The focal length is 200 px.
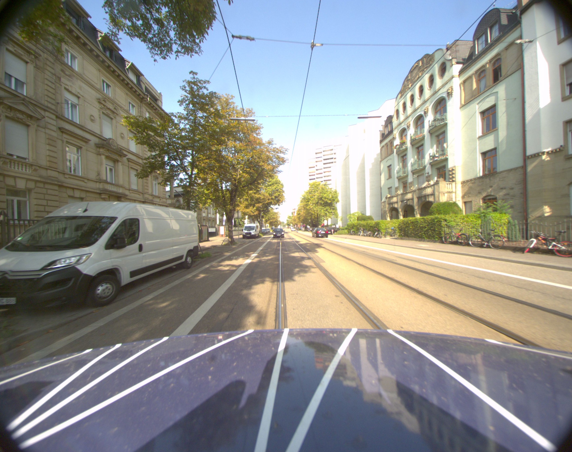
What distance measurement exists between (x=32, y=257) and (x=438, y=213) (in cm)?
2029

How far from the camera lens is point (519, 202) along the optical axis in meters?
14.3

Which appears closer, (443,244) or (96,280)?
(96,280)

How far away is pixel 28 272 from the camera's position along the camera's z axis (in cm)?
365

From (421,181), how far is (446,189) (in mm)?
5684

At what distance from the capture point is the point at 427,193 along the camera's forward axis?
803 inches

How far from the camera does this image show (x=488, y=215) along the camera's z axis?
13631 millimetres

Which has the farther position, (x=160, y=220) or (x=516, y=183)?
(x=516, y=183)

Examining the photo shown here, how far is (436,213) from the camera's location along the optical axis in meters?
15.6

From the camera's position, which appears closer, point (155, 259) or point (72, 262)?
point (72, 262)

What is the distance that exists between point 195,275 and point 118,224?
3511 millimetres

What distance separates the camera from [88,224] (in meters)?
4.72

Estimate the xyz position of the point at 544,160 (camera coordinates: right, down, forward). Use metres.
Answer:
(16.45, -4.32, 12.83)

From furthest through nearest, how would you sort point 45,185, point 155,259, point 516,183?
point 516,183 > point 45,185 > point 155,259

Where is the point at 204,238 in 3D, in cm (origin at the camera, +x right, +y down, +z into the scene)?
(-977, 119, 2371)

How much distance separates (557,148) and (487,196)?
193 inches

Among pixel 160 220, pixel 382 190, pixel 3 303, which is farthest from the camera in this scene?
pixel 382 190

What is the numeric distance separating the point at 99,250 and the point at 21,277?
1.10 metres

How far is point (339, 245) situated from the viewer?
16.9 metres

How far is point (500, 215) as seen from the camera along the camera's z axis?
13.8m

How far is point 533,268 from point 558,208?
10117 millimetres

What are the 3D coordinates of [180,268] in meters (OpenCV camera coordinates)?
(-4.79, 1.80, 9.05)

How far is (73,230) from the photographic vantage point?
15.1 ft
